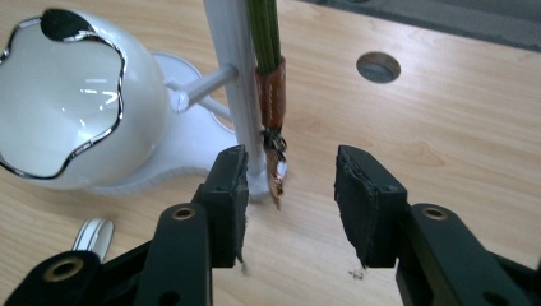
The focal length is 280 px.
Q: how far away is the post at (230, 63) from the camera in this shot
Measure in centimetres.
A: 12.9
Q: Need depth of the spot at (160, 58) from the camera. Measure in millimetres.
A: 317
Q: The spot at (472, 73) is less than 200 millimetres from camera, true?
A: no
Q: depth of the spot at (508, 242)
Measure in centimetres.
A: 22.2
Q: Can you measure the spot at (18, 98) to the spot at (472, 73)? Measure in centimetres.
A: 44.2
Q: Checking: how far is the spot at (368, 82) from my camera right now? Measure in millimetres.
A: 305
